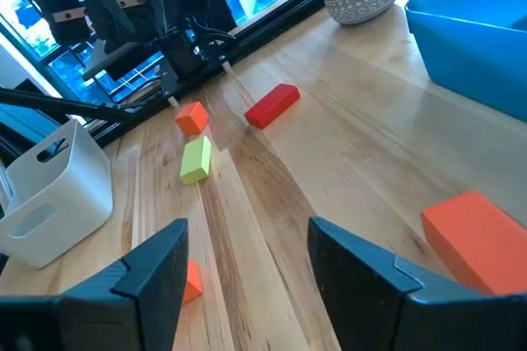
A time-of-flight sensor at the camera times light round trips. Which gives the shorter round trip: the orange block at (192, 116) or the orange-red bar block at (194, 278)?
The orange-red bar block.
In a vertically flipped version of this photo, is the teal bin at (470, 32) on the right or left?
Right.
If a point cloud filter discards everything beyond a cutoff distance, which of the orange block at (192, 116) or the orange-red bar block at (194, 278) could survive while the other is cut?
The orange-red bar block.
